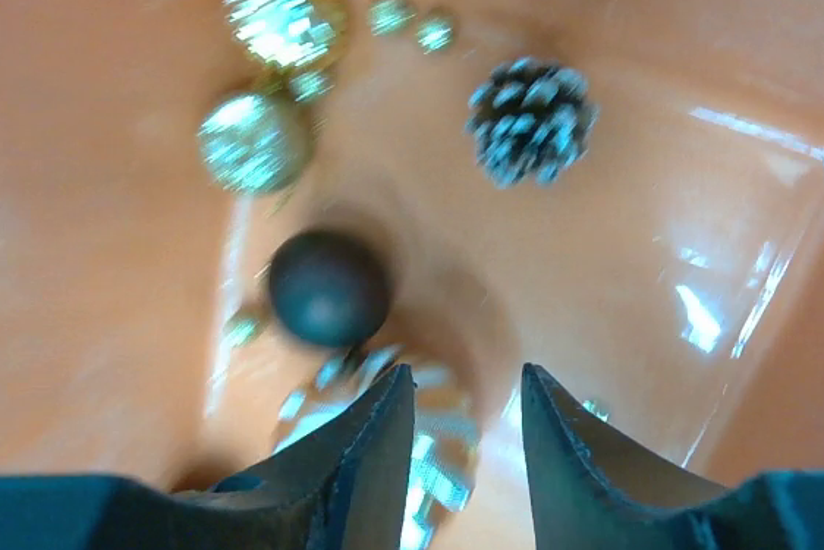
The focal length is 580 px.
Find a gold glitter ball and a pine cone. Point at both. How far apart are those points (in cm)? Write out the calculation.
Gold glitter ball: pixel (286, 6), depth ≈ 18.4 cm
Pine cone: pixel (531, 123), depth ≈ 17.0 cm
Gap across the image ≈ 8.9 cm
Depth gap = 18.4 - 17.0 = 1.4 cm
Straight-line distance = sqrt(gap across the image^2 + depth gap^2) = sqrt(8.9^2 + 1.4^2) = 9.0 cm
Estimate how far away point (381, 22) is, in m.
0.200
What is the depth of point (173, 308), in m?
0.241
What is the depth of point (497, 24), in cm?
19.9
